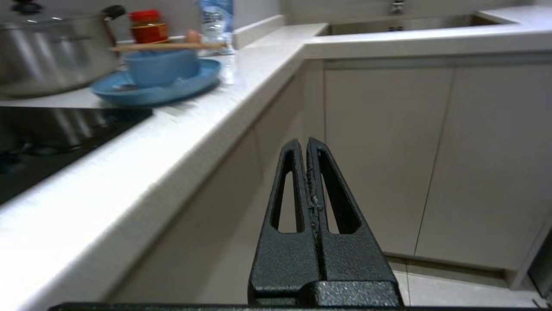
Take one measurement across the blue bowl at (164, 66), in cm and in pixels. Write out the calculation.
Real span ≈ 10.1 cm
Opposite edges: (128, 71), (199, 63)
Span in the image = sqrt((199 - 128)^2 + (71 - 63)^2) = 71 px
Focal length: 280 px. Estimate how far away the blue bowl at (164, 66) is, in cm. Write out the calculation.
Depth = focal length * real span / span in the image = 280 * 10.1 / 71 = 39.8 cm
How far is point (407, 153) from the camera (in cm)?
81.1
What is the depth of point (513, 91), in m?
0.653
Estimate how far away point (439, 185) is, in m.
0.838
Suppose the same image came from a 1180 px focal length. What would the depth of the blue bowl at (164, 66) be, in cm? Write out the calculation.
Depth = focal length * real span / span in the image = 1180 * 10.1 / 71 = 167.9 cm
